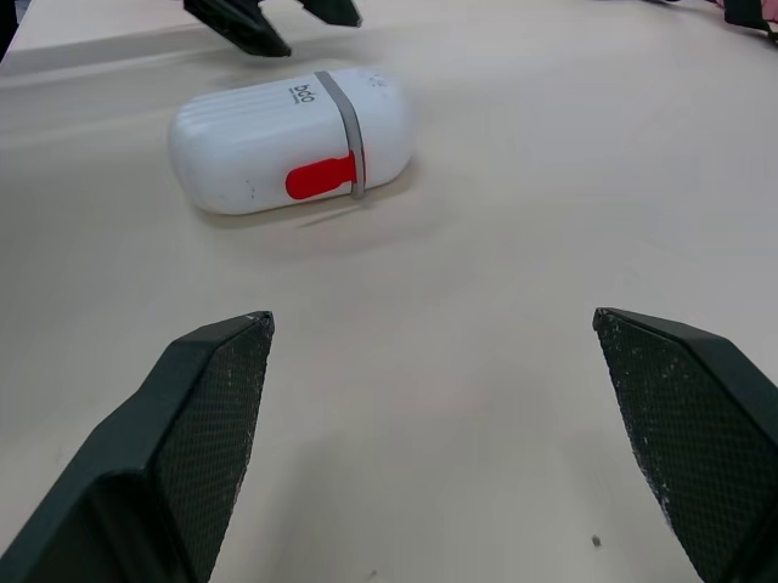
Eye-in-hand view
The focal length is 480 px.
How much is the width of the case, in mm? 58 millimetres
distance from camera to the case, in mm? 199 millimetres
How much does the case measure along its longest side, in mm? 107 millimetres
